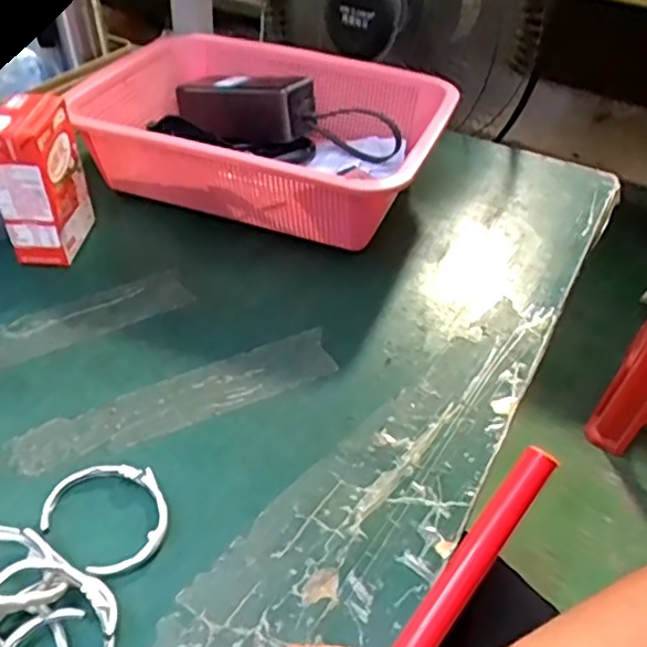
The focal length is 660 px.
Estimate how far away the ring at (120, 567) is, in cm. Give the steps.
Endpoints: (39, 520), (169, 520)
True size: about 6.7 cm
Apparent size = 169 - 39 = 130 px
Depth = focal length * true size / apparent size = 660 * 6.7 / 130 = 34.0 cm
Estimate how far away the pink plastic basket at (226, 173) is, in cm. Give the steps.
Endpoints: (67, 91), (420, 168)
True size: about 32.4 cm
Apparent size = sqrt((420 - 67)^2 + (168 - 91)^2) = 361 px
Depth = focal length * true size / apparent size = 660 * 32.4 / 361 = 59.2 cm
